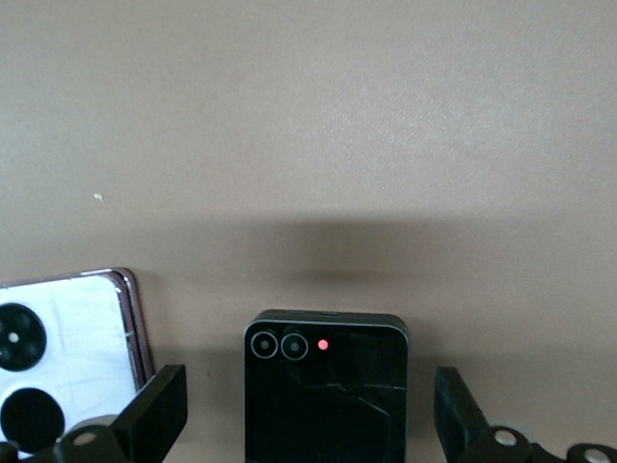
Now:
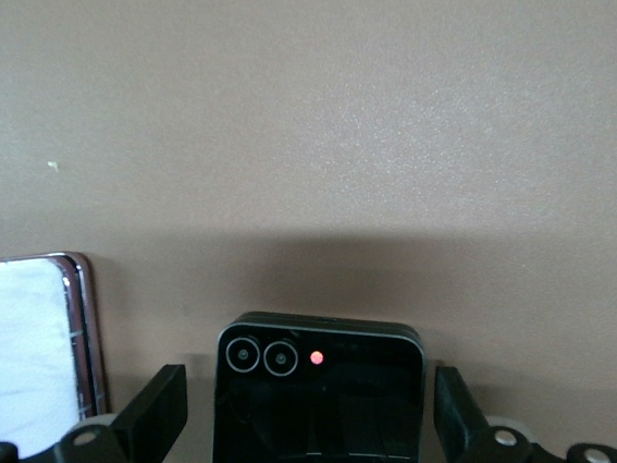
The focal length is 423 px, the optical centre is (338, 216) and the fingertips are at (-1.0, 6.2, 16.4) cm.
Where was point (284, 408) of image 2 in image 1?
[299, 385]
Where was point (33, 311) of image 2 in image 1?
[94, 317]
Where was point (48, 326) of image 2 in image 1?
[107, 328]
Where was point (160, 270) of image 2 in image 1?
[192, 278]
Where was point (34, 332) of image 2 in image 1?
[97, 334]
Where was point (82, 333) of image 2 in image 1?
[133, 333]
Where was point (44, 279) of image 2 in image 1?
[101, 291]
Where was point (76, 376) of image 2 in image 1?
[132, 367]
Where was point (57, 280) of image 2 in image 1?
[111, 292]
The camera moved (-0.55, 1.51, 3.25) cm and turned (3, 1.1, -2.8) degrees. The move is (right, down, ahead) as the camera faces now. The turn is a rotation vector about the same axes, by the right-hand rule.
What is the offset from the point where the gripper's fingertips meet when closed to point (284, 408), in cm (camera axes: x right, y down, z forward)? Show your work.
In image 1: (299, 385)
Lens distortion: small
Corrected for the turn = (299, 385) rotated by (-3, -1.1, 2.8) degrees = (281, 409)
Disparity in x = 281 − 284 = -3 px, too small to triangulate
Estimated depth ≈ 14.2 cm
Right of the camera = (x − centre x) × depth ÷ focal length = (284 − 338) × 14.2 ÷ 423 = -1.8 cm
Down from the camera = (y − centre y) × depth ÷ focal length = (408 − 216) × 14.2 ÷ 423 = 6.4 cm
From the fingertips = (right, down, depth) − fingertips = (-1.8, 6.4, 14.2) − (-1.0, 6.2, 16.4) = (-0.8, 0.2, -2.2) cm
Would closing now pinch that exact spot? yes
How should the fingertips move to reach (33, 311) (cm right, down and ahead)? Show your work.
In image 1: (94, 317)
Lens distortion: small
Corrected for the turn = (94, 317) rotated by (-3, -1.1, 2.8) degrees = (74, 329)
Disparity in x = 74 − 33 = 41 px
Pixels from centre = 74 − 338 = -264 px
Depth = (focal length × move right − pixels from centre × move ahead) ÷ disparity = (423 × (-0.55) − (-264) × 3.25) ÷ 41 = (-232.65 − (-858)) ÷ 41 = 625.35 ÷ 41 = 15.3 cm
Right of the camera ≈ -11.2 cm
Down from the camera ≈ 3.5 cm
From the fingertips = (right, down, depth) − fingertips = (-11.2, 3.5, 15.3) − (-1.0, 6.2, 16.4) = (-10.2, -2.7, -1.1) cm
Would closing now pinch that exact spot? no
